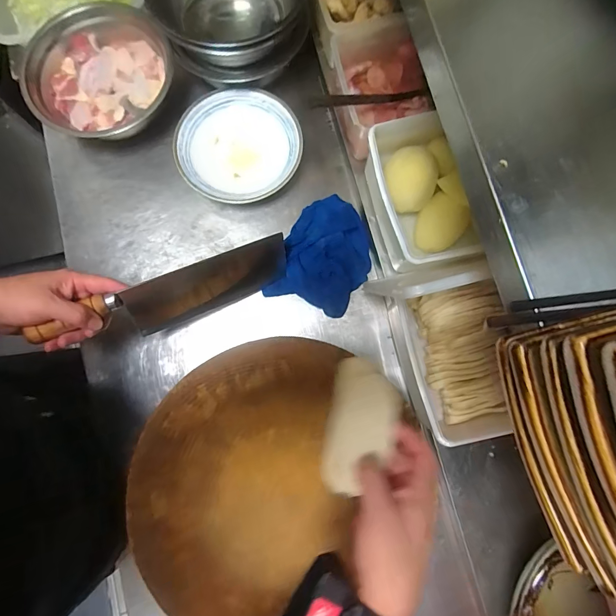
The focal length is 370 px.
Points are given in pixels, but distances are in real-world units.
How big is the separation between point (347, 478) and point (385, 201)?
35.2 cm

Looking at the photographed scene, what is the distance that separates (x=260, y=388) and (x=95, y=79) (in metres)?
0.57

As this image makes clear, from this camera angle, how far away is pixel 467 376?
49.0cm

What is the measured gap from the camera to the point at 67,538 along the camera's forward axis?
1.666ft

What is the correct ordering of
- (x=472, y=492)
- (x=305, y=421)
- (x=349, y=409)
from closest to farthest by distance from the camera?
(x=349, y=409), (x=305, y=421), (x=472, y=492)

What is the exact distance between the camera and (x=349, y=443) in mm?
342

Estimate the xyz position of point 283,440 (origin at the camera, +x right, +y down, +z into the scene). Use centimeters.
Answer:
(-3.0, 16.2, 44.6)

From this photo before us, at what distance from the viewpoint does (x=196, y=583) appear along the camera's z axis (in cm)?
42.2

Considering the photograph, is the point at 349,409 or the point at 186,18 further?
the point at 186,18

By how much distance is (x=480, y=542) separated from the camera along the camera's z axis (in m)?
0.51

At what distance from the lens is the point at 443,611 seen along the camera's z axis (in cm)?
53.1

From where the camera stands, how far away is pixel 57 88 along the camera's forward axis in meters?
0.60

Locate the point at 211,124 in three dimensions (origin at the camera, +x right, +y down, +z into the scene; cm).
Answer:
(-15.9, -30.2, 60.0)

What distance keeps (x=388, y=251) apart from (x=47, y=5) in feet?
2.41

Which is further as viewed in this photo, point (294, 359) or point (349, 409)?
point (294, 359)

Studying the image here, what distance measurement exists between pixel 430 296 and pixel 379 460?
0.22 metres

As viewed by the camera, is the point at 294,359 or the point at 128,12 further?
the point at 128,12

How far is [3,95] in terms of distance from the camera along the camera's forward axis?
2.102 ft

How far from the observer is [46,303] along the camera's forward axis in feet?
1.31

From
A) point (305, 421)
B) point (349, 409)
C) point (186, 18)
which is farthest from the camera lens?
point (186, 18)

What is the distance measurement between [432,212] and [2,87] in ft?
2.47

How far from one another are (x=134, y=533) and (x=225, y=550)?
0.353 feet

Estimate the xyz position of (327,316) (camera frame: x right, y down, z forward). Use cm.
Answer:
(3.1, 1.3, 57.3)
